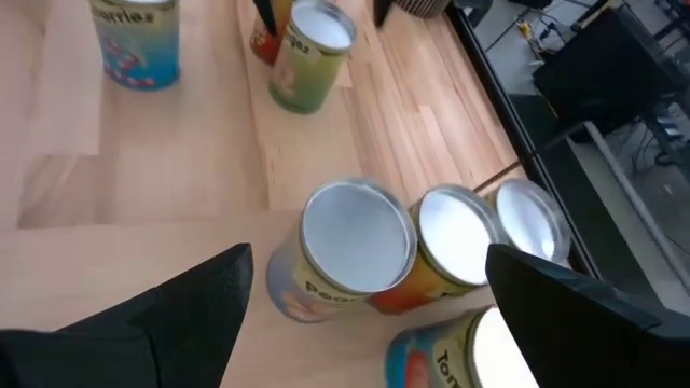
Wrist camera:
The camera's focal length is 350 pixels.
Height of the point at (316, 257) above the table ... 14.0 cm
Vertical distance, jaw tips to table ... 21.0 cm
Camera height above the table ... 30.3 cm
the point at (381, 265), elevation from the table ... 14.0 cm
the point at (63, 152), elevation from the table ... 0.0 cm
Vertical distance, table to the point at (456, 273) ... 14.2 cm
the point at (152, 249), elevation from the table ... 4.5 cm
